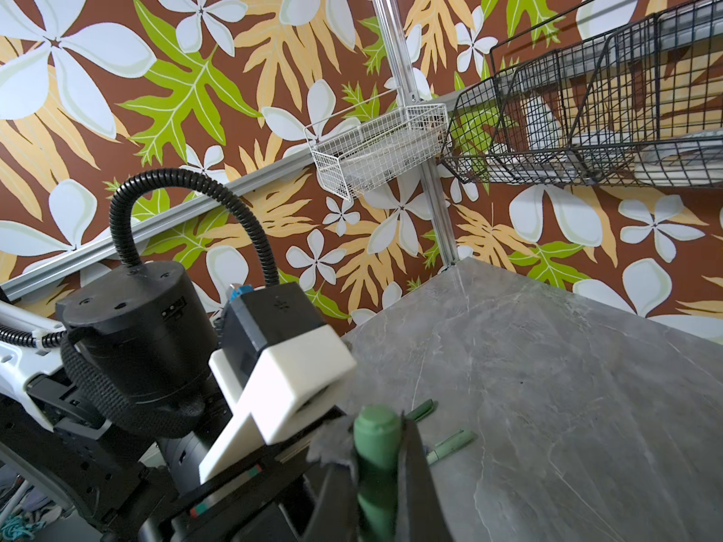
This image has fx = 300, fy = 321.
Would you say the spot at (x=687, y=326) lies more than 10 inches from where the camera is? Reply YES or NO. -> YES
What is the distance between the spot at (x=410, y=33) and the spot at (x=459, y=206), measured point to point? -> approx. 15.2 inches
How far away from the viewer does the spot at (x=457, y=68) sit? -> approx. 23.6 inches
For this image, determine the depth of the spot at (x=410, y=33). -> approx. 26.3 inches
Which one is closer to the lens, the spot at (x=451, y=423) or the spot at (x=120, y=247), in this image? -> the spot at (x=120, y=247)
